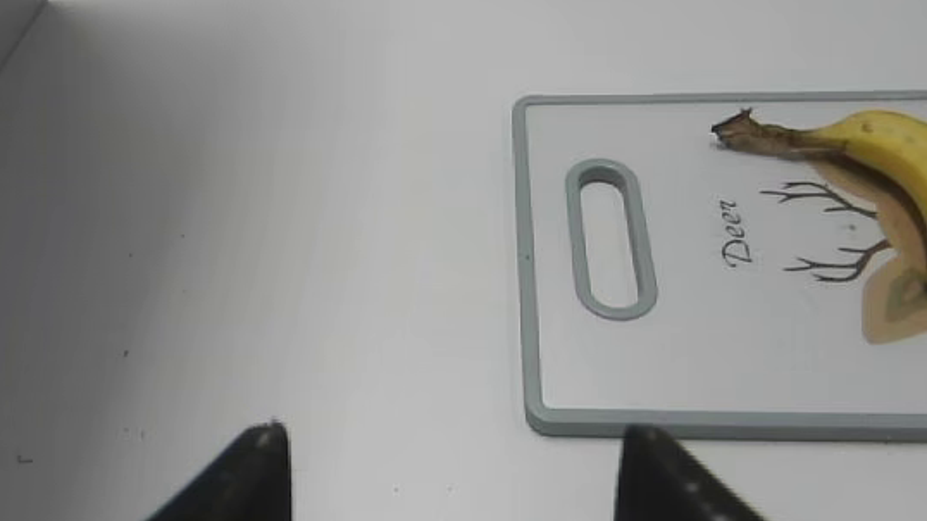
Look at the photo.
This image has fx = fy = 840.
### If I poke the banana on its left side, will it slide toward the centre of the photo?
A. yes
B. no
B.

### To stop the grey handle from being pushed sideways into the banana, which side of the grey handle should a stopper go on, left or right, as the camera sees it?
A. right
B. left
A.

